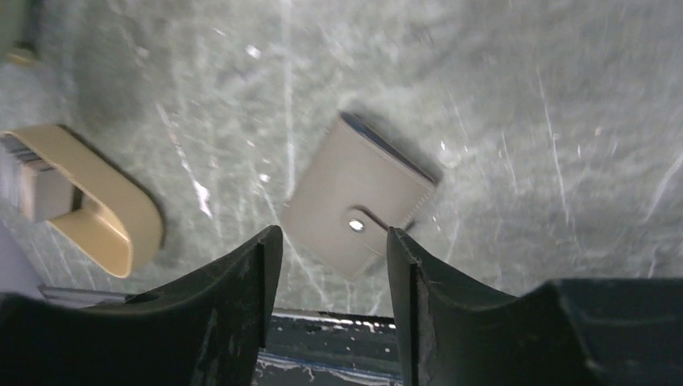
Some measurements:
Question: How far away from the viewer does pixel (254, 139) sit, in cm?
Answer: 26.9

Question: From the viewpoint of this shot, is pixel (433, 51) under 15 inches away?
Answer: yes

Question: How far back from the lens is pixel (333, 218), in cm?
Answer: 24.5

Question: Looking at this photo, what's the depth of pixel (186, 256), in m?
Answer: 0.379

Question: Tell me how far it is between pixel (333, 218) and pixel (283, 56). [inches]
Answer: 4.5

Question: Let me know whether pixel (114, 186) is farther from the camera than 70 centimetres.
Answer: no

